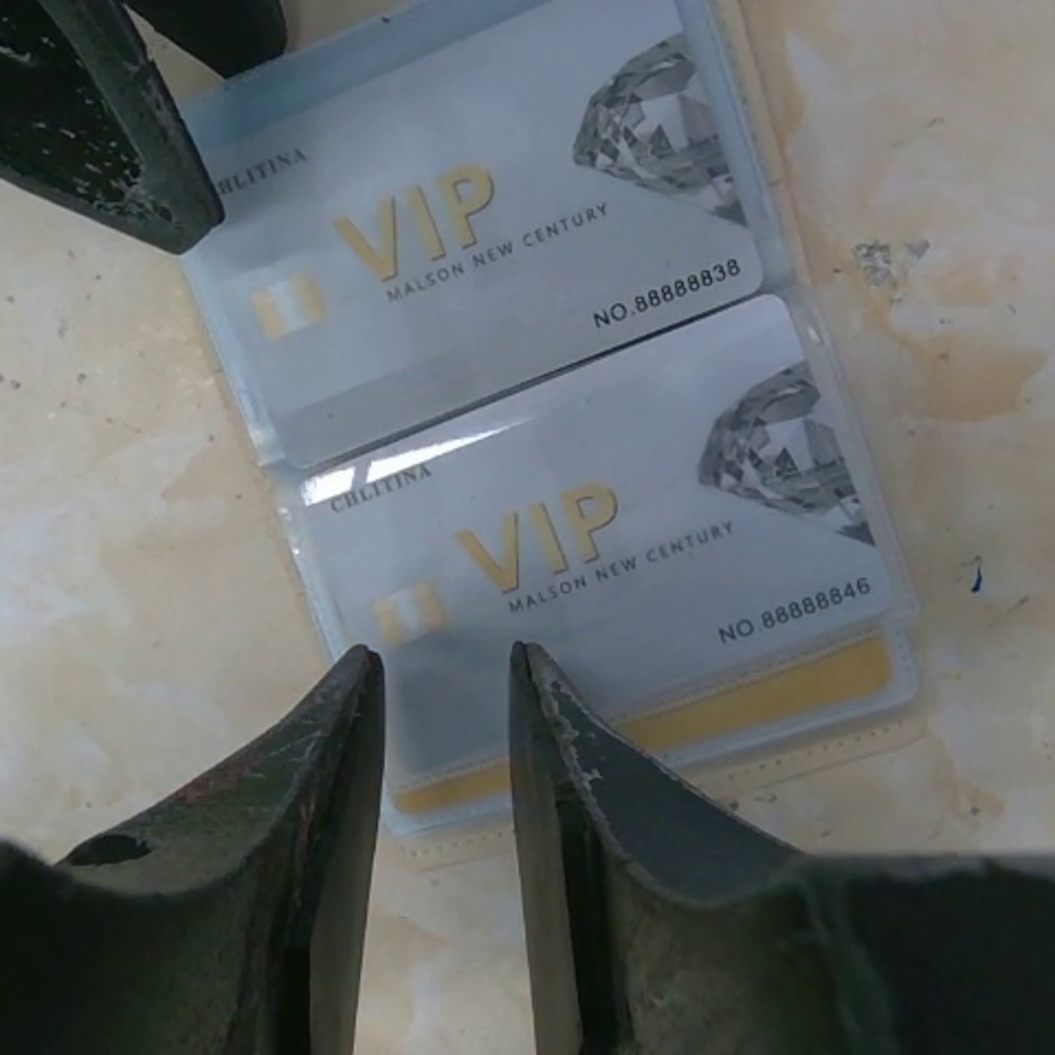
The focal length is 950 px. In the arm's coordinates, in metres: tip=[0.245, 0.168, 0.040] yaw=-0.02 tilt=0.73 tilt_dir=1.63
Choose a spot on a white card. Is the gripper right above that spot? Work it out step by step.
White card: pixel (486, 225)
Spot straight below the gripper: (451, 647)
Offset right in the picture: about 0.005 m
Offset up in the picture: about 0.069 m
Picture right, in the arm's axes = (cos(yaw), sin(yaw)) = (cos(-0.02), sin(-0.02)) = (1.000, -0.020)
Picture up, in the arm's axes = (-sin(yaw), cos(yaw)) = (0.020, 1.000)
Move = offset right * picture right + offset up * picture up = 0.005 * (1.000, -0.020) + 0.069 * (0.020, 1.000) = (0.006, 0.069) m
Goal = tip + move = (0.245, 0.168) + (0.006, 0.069) = (0.251, 0.237) m
Length of the move = sqrt(0.006^2 + 0.069^2) = 0.069 m
Lined up (within 0.02 m)? 0.069 >= 0.02, so no
